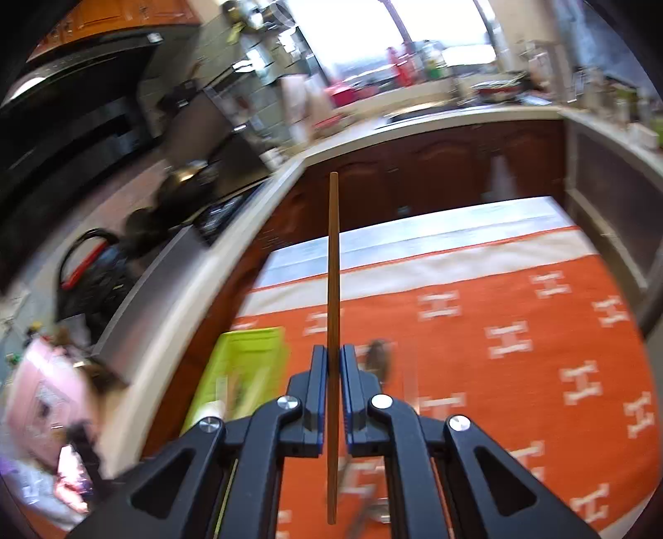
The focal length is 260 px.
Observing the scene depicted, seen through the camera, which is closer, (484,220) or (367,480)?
(367,480)

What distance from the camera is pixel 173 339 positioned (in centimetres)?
37.5

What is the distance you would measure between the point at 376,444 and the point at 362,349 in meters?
0.267

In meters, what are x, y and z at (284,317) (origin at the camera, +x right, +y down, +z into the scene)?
(-0.084, 0.055, 0.439)

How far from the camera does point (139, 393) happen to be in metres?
0.298

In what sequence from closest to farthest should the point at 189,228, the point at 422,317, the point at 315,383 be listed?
the point at 315,383 < the point at 422,317 < the point at 189,228

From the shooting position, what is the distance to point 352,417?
0.241 ft

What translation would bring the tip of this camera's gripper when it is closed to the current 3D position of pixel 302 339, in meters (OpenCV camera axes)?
(-0.048, 0.046, 0.256)

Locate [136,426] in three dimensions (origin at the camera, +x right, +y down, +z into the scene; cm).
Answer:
(-31.2, 22.4, 26.7)

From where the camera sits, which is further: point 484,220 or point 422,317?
point 484,220

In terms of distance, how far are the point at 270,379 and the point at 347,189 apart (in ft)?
2.791

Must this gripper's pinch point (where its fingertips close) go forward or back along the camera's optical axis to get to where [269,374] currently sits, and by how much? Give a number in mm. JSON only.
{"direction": "forward", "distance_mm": 179}

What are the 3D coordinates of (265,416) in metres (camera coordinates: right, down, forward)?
(-0.021, 0.041, 0.071)

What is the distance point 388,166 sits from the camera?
865 millimetres

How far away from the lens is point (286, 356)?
1.172 ft

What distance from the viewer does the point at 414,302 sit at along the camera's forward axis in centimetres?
34.7

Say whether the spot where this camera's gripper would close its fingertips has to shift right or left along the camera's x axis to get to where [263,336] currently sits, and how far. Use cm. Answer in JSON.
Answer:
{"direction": "left", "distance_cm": 10.7}

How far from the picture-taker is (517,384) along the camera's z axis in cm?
20.5

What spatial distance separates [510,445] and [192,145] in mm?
1226

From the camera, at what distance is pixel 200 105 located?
652mm

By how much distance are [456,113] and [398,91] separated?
0.570 metres

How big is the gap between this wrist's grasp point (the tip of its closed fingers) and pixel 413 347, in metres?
0.201

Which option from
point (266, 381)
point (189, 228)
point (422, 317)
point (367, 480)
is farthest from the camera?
point (189, 228)

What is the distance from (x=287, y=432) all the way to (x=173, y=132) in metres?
1.171

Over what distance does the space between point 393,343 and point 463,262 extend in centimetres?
17.3

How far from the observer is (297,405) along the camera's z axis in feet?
0.250
